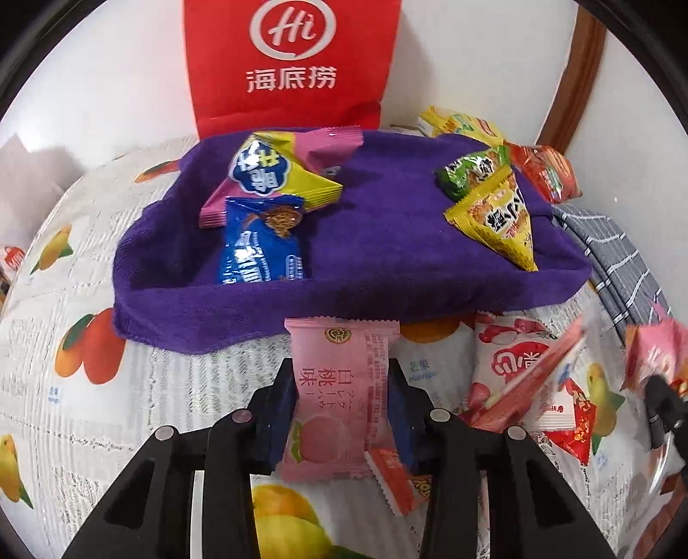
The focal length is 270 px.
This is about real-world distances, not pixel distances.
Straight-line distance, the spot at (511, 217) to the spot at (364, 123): two hundred fifteen millimetres.
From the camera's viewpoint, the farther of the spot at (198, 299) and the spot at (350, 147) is the spot at (350, 147).
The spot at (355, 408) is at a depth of one hundred two millimetres.
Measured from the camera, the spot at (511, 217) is one hundred fifty-eight millimetres away.
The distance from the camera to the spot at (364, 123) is two hundred seventy-two millimetres.
